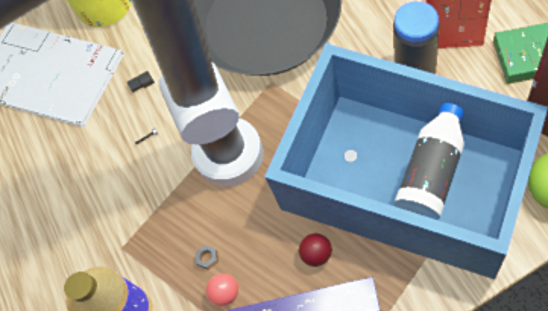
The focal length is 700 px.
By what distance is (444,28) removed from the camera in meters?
0.977

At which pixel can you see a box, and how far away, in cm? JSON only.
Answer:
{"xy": [521, 50], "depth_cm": 97.3}

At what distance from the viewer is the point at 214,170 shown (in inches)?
38.09

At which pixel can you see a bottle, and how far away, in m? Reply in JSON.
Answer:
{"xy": [107, 302], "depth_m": 0.839}

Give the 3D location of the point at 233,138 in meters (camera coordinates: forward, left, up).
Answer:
(0.925, 0.050, 0.022)

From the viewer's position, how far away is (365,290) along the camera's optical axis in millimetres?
865

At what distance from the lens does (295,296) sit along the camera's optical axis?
878 millimetres

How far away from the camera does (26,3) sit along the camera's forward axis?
623mm

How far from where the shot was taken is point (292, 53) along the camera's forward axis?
1062 millimetres

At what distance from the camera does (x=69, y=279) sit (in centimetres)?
82.3

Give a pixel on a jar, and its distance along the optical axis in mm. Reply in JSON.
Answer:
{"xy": [416, 37], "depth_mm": 887}

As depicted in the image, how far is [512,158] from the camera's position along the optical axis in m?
0.932

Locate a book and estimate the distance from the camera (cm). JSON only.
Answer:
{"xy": [44, 73], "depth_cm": 111.0}
